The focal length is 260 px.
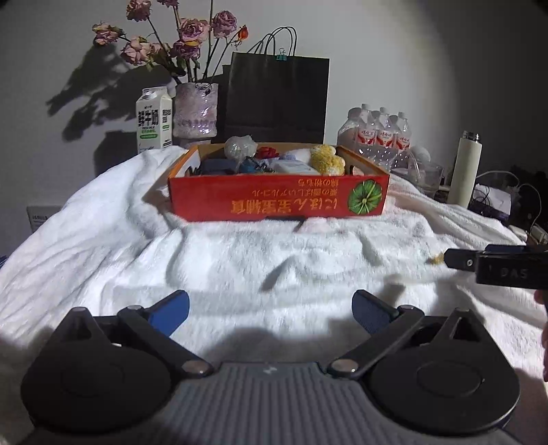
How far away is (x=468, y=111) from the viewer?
649 millimetres

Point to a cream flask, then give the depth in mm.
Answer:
(466, 169), 479 mm

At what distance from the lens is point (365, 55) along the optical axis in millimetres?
598

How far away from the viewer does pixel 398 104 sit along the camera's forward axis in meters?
0.660

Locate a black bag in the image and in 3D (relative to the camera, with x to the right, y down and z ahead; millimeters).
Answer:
(277,99), at (14, -321, 577)

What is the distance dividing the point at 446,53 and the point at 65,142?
140.1 centimetres

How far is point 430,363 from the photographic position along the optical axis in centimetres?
5.2

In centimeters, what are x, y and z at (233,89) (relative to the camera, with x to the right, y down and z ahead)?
(-9.5, -34.4, 55.9)

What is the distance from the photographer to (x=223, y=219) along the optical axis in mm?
358

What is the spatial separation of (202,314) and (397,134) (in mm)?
738

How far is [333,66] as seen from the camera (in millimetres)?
619

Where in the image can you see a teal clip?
[282,56]

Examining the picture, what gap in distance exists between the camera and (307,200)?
13.99 inches

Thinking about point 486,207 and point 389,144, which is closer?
point 486,207

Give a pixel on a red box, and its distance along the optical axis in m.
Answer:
(279, 197), 0.349 m

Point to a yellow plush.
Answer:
(325, 159)

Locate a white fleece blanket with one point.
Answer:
(137, 240)

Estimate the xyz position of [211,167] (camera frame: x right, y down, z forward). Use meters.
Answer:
(-0.106, -0.109, 0.431)

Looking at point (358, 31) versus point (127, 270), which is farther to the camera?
point (358, 31)

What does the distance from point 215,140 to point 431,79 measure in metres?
0.724

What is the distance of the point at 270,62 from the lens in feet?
1.779

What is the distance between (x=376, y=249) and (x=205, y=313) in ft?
0.669

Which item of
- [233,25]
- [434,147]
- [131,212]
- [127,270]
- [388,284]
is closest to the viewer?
[127,270]
